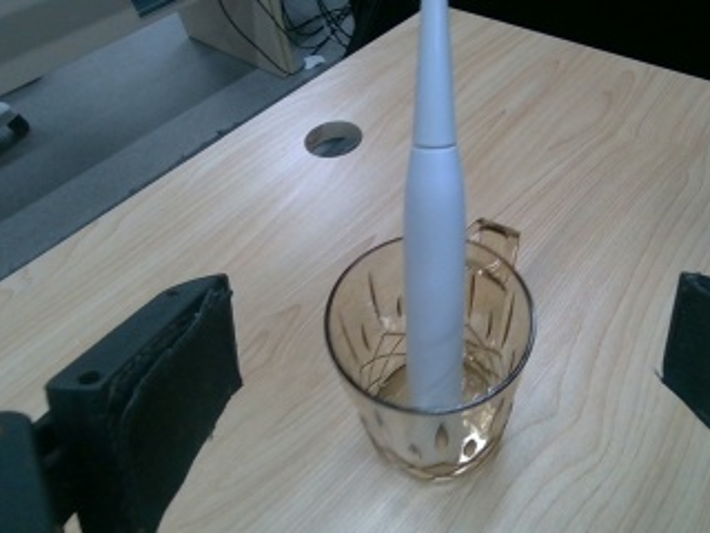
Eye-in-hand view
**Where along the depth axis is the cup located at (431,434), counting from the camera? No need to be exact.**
17 centimetres

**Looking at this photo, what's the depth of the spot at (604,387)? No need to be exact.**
24 centimetres

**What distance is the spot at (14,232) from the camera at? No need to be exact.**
134 centimetres

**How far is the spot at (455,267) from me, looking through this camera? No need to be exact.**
18 centimetres

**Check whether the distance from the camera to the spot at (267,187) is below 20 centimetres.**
No

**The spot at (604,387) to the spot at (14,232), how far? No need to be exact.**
151 centimetres

